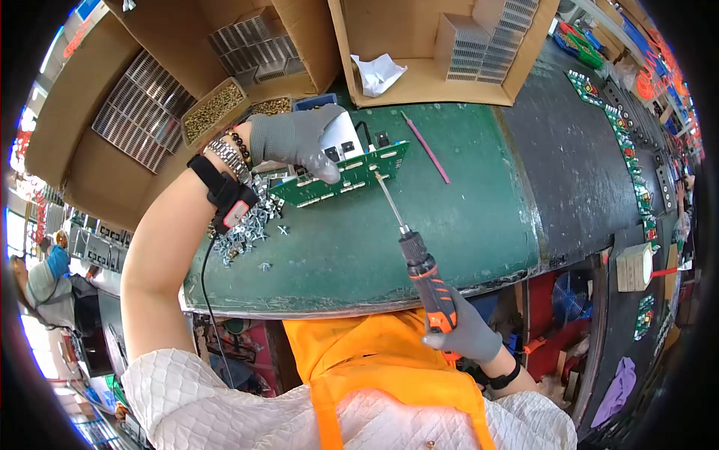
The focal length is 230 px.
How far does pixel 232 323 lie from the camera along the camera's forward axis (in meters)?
0.59

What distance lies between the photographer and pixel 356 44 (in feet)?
1.52

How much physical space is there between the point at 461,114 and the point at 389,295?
0.42m

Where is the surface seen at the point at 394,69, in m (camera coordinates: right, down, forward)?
(0.084, -0.356, 0.468)

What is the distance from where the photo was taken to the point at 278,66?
0.50 m

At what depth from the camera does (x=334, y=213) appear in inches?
16.82

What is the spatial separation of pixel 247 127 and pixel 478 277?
0.43m

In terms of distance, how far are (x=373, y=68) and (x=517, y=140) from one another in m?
0.39

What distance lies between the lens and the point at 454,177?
0.42 meters

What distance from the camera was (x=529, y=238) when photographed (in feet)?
1.22

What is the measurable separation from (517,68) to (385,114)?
0.37 meters

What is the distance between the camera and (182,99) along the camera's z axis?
1.542 ft

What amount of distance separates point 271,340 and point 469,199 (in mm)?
830

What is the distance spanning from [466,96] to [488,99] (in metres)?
0.06

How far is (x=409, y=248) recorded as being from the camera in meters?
0.29

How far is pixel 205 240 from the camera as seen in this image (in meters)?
0.43

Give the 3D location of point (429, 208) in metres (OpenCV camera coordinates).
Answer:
(0.130, -0.015, 0.413)

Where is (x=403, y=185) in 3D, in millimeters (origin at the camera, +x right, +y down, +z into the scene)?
(82, -58, 427)
